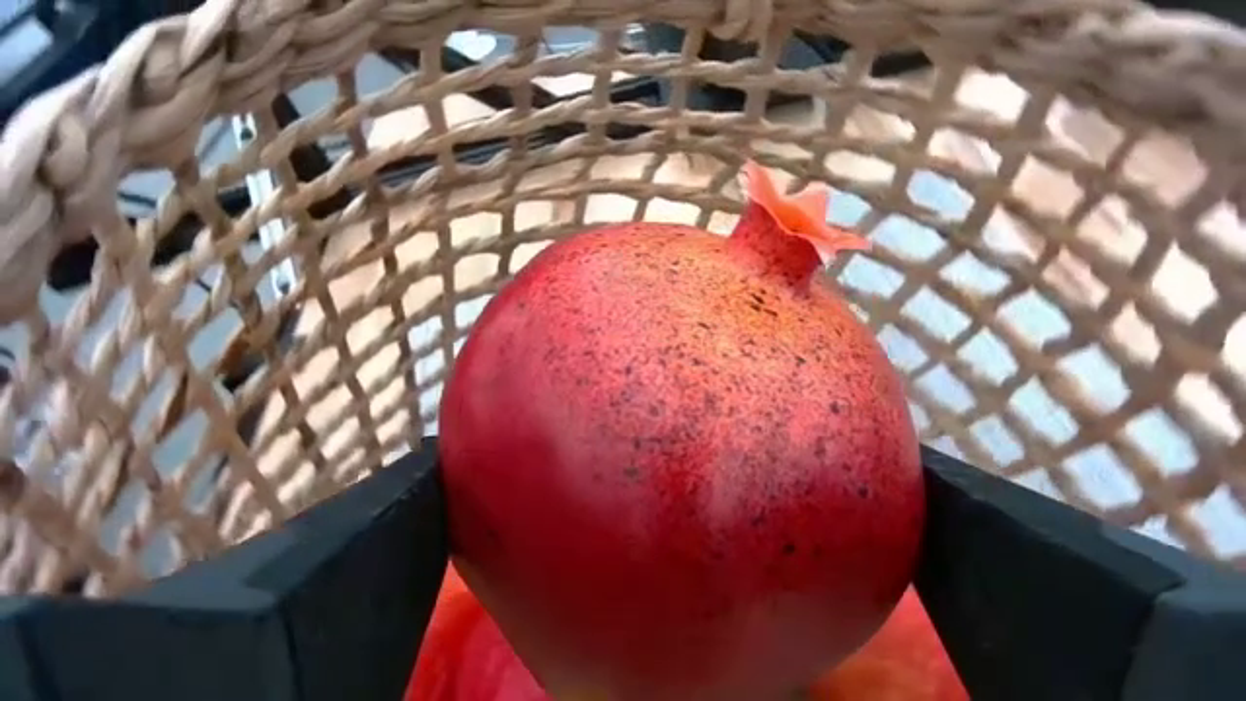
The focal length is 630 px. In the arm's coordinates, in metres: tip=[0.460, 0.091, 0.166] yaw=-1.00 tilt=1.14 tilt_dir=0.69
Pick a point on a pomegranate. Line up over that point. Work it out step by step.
Pomegranate: pixel (682, 468)
Spot straight below the gripper: (681, 460)
Offset right in the image ≈ 0.004 m
Offset up in the image ≈ -0.020 m
Image right, in the arm's axes = (cos(yaw), sin(yaw)) = (cos(-1.00), sin(-1.00)) = (0.540, -0.841)
Image up, in the arm's axes = (-sin(yaw), cos(yaw)) = (0.841, 0.540)
Move = offset right × image right + offset up × image up = 0.004 × (0.540, -0.841) + (-0.020) × (0.841, 0.540) = (-0.015, -0.014) m
Goal = tip + move = (0.460, 0.091) + (-0.015, -0.014) = (0.445, 0.077) m
Distance to move = √((-0.015)² + (-0.014)²) = 0.021 m
Lined up before the move (within 0.02 m)? 0.021 ≥ 0.02, so no
